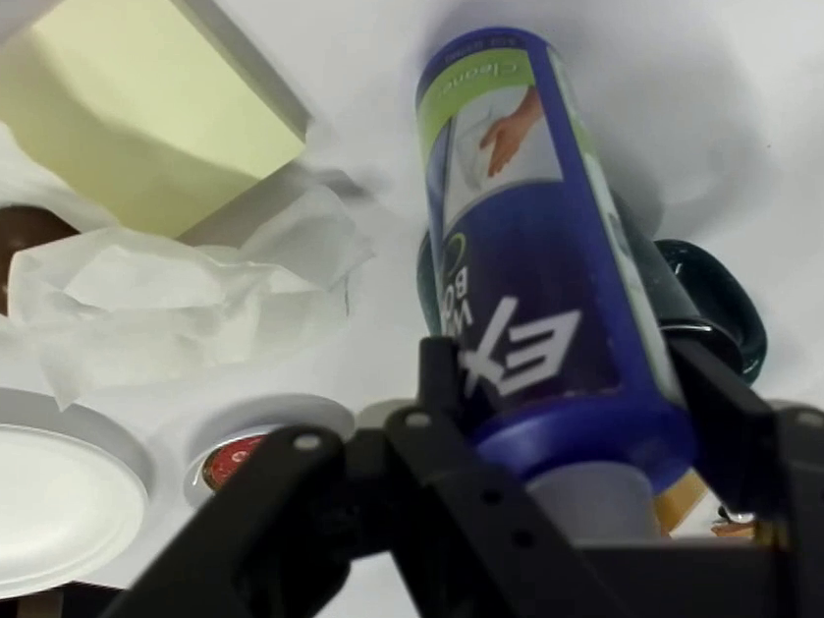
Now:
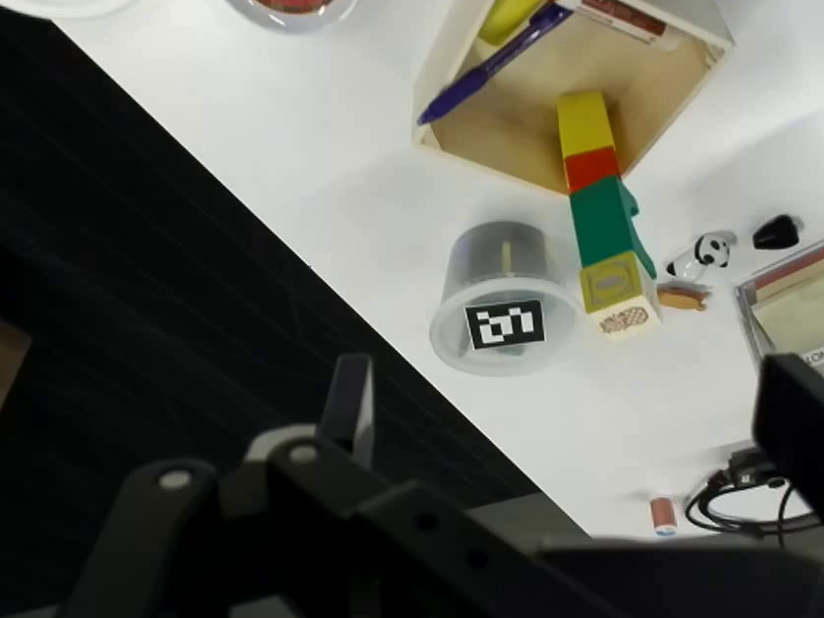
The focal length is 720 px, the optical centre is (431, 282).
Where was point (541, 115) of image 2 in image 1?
hidden
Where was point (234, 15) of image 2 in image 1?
hidden
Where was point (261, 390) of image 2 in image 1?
hidden
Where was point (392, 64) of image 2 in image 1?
hidden
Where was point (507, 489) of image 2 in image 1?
hidden
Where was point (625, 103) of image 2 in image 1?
hidden
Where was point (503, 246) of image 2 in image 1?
hidden
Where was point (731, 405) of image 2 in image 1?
hidden
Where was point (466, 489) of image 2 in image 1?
hidden
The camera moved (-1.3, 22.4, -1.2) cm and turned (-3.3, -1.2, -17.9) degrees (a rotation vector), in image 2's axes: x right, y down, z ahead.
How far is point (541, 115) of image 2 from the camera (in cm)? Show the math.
Match in image 1: hidden, so can't triangulate
Depth ≈ 47.3 cm
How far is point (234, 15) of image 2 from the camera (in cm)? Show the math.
Match in image 1: hidden, so can't triangulate
Depth ≈ 42.7 cm
